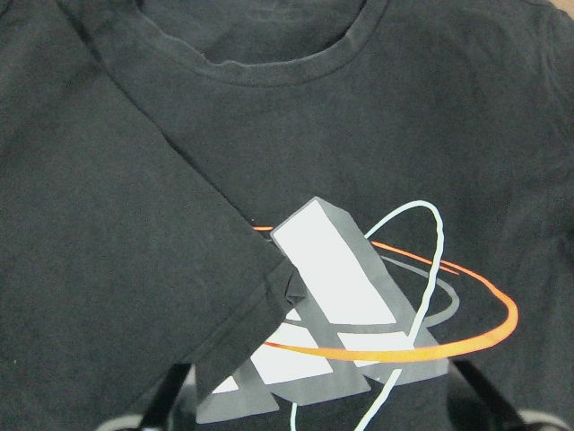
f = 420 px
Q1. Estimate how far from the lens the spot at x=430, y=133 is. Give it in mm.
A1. 276 millimeters.

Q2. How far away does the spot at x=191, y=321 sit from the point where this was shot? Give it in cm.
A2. 21.4 centimeters.

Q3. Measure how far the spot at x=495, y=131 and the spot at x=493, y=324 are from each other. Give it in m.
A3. 0.130 meters.

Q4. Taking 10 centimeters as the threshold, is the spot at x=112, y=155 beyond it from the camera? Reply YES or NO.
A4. YES.

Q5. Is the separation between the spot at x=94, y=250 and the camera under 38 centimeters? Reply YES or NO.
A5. YES.

